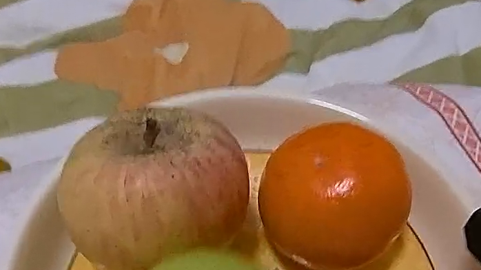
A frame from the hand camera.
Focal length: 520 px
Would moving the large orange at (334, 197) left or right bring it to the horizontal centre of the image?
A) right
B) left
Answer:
B) left
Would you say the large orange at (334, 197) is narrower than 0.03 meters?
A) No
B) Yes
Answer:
A) No
